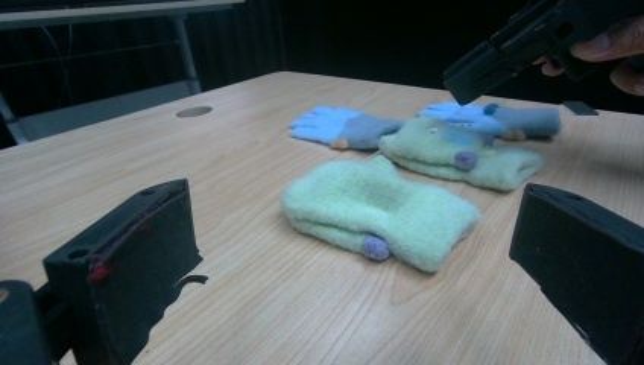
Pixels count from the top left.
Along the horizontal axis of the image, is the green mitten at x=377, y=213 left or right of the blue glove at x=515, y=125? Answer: left
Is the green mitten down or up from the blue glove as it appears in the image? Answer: down
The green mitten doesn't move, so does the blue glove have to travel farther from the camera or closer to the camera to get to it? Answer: closer
